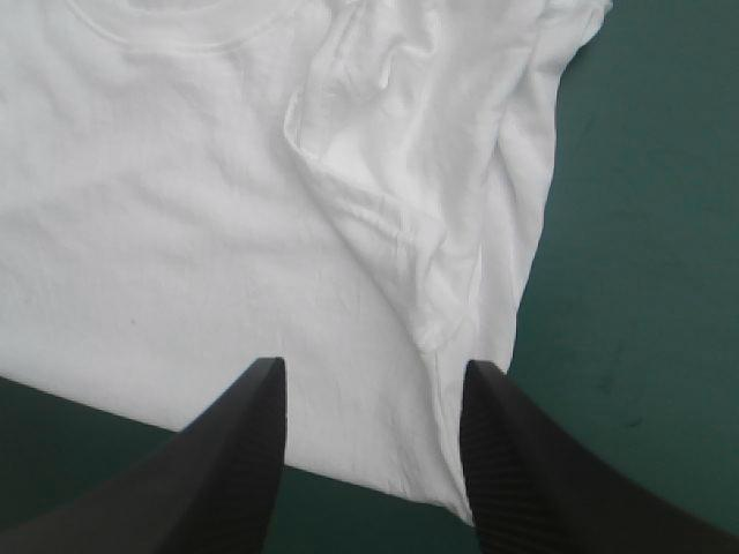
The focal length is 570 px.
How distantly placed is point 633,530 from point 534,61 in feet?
0.786

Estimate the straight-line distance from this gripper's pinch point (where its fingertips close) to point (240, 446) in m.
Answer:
0.042

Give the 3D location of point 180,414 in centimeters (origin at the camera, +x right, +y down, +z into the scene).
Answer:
(-10.4, 9.1, 31.8)

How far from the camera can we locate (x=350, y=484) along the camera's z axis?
0.304 meters

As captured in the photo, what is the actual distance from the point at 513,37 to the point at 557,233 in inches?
3.75

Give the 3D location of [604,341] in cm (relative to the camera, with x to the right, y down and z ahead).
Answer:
(11.5, 4.4, 27.9)

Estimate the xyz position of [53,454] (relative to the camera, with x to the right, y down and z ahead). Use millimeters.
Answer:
(-183, 119, 335)

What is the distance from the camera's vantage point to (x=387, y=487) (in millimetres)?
297

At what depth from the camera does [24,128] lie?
32.9 cm

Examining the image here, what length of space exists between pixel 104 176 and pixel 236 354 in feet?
0.409

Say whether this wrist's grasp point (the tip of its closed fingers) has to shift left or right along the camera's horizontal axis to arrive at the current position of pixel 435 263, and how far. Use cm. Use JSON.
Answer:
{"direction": "right", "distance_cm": 3.3}

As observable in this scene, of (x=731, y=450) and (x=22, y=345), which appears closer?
(x=731, y=450)

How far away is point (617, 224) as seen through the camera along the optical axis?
0.277 meters

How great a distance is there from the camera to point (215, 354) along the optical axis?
0.313 meters

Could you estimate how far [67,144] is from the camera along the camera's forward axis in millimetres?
325

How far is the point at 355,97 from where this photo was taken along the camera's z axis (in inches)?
11.47

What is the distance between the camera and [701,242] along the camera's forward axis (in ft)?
0.886

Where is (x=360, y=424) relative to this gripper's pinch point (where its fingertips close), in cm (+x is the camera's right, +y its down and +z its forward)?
(-0.5, 5.9, 17.6)

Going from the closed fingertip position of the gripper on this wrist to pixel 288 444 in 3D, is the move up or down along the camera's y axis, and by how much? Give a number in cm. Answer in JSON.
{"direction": "down", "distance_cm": 7.2}

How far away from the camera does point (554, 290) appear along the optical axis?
282 mm

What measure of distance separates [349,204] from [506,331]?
0.101 m

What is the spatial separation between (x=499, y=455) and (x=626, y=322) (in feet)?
0.690

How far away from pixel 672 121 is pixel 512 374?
0.470 feet

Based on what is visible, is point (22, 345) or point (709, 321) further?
point (22, 345)
